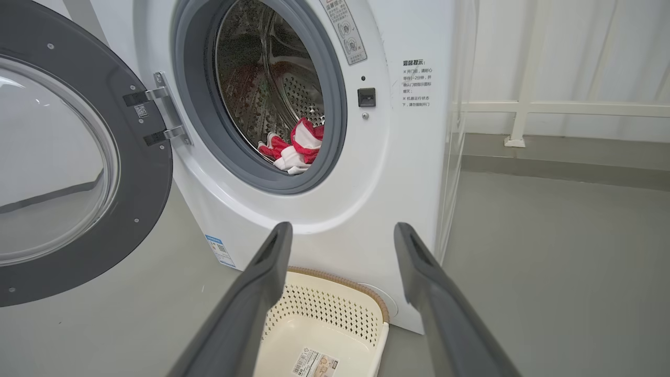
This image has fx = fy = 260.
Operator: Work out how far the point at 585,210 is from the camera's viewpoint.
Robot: Approx. 740mm
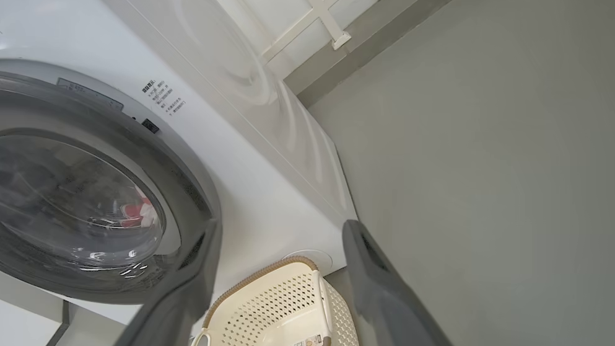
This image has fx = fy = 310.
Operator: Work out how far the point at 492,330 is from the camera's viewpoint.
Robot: Approx. 431mm
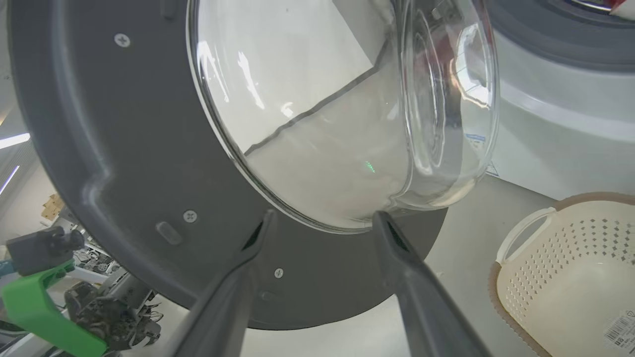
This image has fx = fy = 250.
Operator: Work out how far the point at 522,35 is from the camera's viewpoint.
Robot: Approx. 298mm
